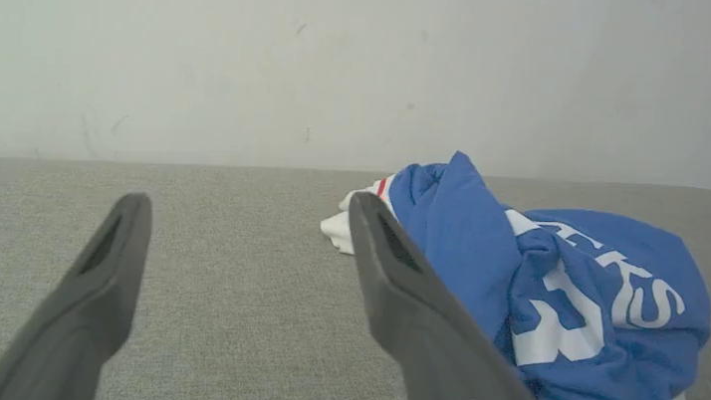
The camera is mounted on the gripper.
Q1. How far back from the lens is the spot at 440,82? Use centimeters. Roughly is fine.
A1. It's 62cm away.

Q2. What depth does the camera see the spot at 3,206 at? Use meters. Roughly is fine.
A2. I'd estimate 0.33m.

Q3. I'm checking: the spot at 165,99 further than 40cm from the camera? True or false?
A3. true

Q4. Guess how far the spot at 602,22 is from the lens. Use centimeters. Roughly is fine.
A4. About 64cm.

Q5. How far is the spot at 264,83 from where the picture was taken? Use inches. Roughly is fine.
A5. The camera is 22in from the spot at 264,83.

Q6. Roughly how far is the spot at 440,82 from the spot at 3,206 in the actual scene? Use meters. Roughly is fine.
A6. About 0.49m apart.

